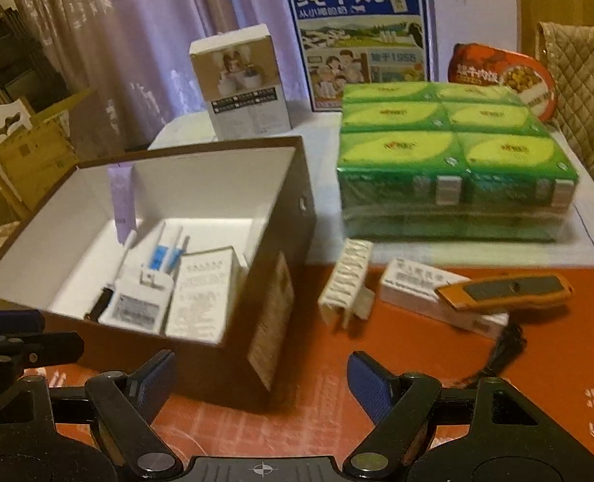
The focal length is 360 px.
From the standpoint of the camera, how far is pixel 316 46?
574 millimetres

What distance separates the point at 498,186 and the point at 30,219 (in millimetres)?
552

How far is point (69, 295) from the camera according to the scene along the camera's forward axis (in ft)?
1.406

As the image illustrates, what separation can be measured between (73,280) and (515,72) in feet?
2.585

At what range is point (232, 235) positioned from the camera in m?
0.454

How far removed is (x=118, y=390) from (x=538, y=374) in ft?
1.076

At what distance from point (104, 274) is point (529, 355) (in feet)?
1.670

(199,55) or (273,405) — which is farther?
(199,55)

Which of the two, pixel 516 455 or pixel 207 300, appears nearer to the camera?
pixel 516 455

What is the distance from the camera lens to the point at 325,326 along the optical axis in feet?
1.117

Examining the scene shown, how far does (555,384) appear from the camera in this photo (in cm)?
24.6

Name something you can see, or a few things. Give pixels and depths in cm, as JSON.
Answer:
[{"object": "box", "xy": [210, 357], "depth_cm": 21.5}, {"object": "carton", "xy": [424, 294], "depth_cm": 31.7}, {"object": "tissue packs", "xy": [453, 153], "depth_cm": 34.5}, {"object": "mat", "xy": [563, 371], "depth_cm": 25.2}, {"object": "knife", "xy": [507, 292], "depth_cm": 27.9}]

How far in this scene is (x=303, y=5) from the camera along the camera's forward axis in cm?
52.2

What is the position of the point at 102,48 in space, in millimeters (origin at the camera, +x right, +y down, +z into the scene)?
(-922, -976, 1427)

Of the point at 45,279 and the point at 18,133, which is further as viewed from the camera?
the point at 18,133

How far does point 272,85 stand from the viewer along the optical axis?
1.862 ft

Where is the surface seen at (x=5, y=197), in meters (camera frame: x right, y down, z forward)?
(-1.164, -0.208, 1.119)

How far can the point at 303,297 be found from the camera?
1.218 feet
